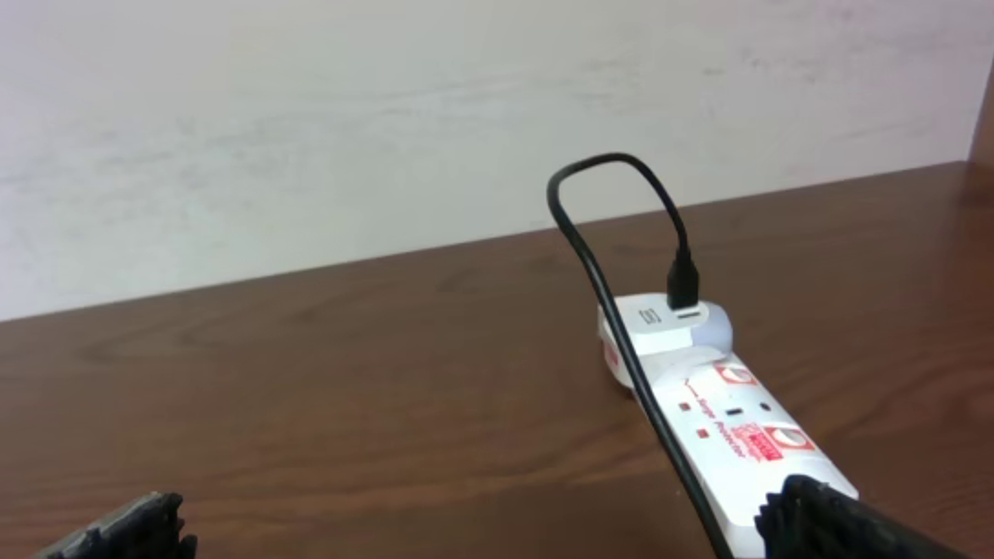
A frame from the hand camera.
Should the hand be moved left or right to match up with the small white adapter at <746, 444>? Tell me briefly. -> Going by the photo, right.
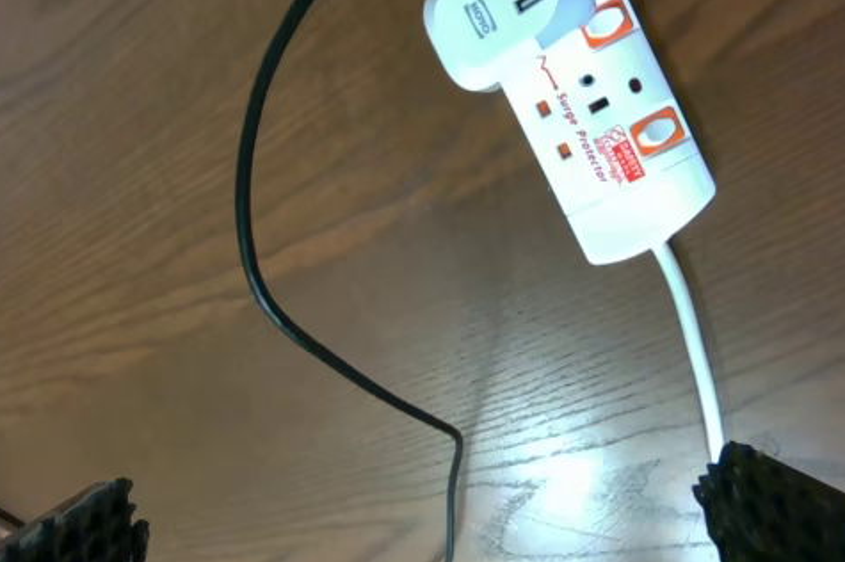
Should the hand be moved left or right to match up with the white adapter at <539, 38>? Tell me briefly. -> Going by the photo, right.
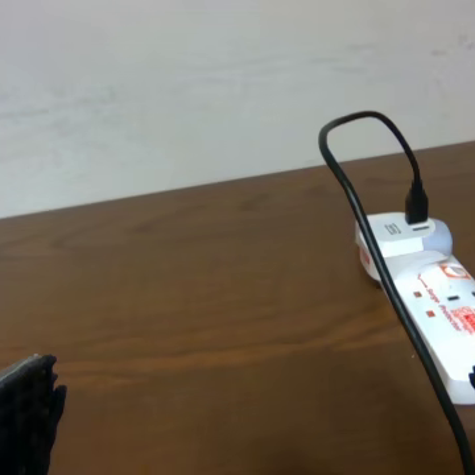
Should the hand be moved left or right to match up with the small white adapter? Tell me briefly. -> Going by the photo, right.
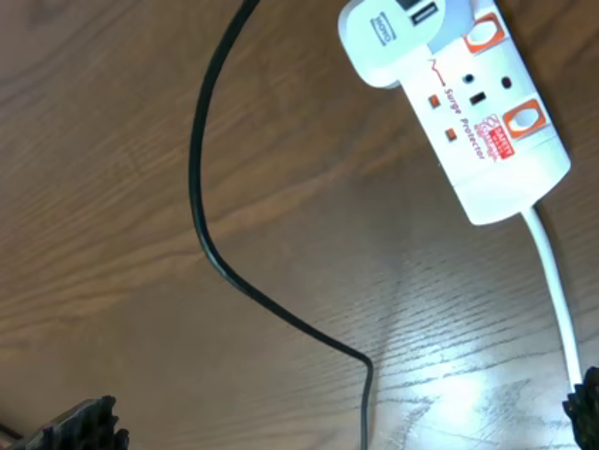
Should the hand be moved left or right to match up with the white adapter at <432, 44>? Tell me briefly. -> Going by the photo, right.
